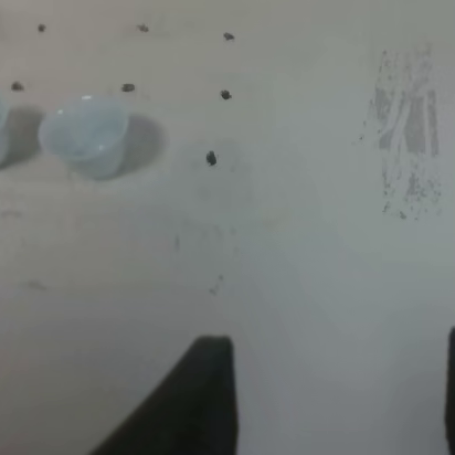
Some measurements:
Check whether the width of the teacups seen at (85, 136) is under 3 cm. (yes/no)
no

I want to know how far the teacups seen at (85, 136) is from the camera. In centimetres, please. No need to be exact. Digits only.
47

